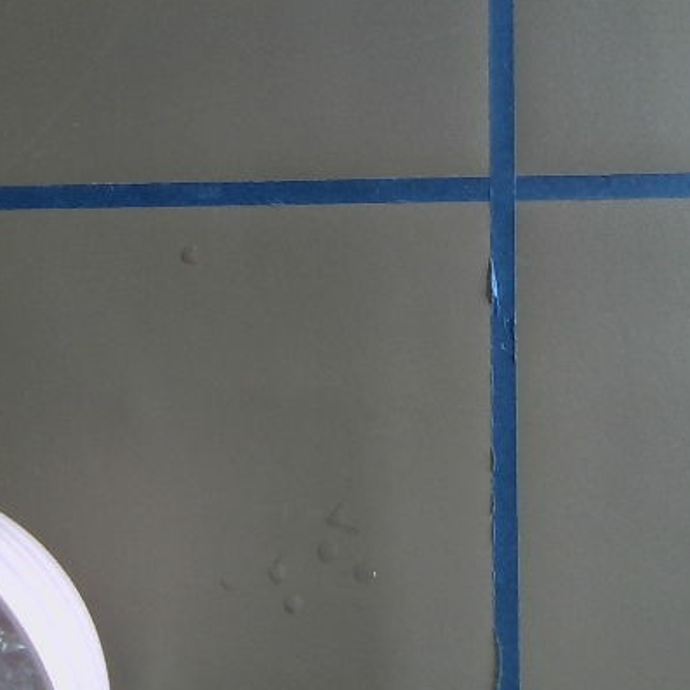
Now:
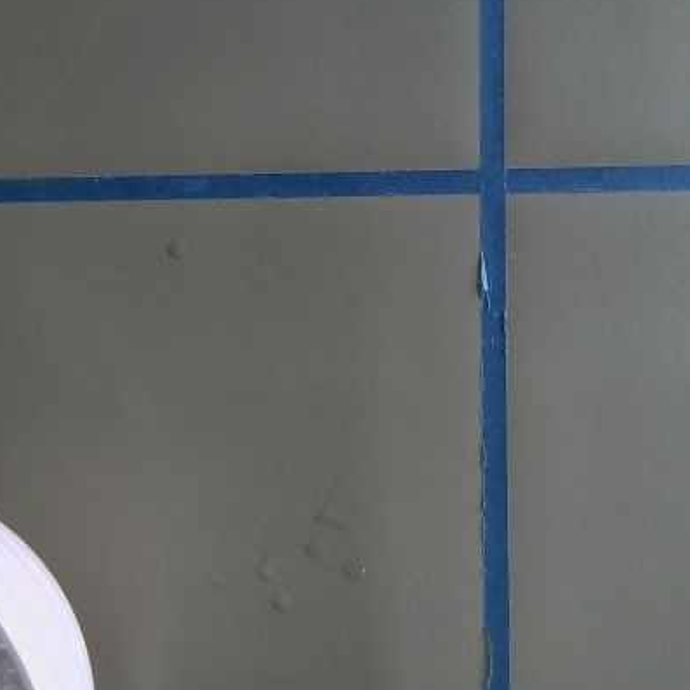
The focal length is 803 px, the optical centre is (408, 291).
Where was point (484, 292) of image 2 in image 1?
[493, 298]
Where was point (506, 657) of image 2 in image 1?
[515, 660]
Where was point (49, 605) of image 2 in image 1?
[66, 606]
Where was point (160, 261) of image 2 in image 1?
[174, 267]
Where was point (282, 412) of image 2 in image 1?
[294, 417]
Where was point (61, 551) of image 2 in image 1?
[76, 554]
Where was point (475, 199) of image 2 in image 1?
[485, 205]
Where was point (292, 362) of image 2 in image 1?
[304, 367]
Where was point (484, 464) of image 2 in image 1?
[493, 468]
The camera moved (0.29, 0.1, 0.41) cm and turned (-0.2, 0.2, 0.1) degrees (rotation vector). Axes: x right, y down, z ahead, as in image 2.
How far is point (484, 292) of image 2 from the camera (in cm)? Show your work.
Same point in image 1: (493, 298)
Lens distortion: small
Corrected for the turn = (493, 298) rotated by (0.2, -0.2, -0.1) degrees = (490, 295)
Shift in x = 490 - 484 = 6 px, too small to triangulate
Depth by eye ~ 32.5 cm
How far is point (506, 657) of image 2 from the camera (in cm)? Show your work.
Same point in image 1: (515, 660)
Lens distortion: small
Corrected for the turn = (515, 660) rotated by (0.2, -0.2, -0.1) degrees = (513, 656)
Shift in x = 513 - 506 = 7 px, too small to triangulate
Depth by eye ~ 32.5 cm
